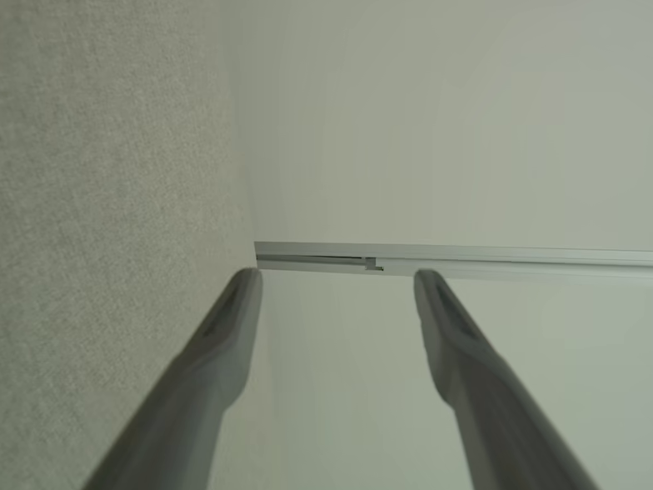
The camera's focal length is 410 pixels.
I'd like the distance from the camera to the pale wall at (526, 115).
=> 61.6 centimetres
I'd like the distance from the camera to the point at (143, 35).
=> 22.4 centimetres
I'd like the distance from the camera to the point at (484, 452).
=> 6.3 centimetres
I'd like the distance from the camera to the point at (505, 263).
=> 71.9 centimetres
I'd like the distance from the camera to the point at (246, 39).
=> 63.2 centimetres
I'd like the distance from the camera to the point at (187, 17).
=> 27.4 centimetres
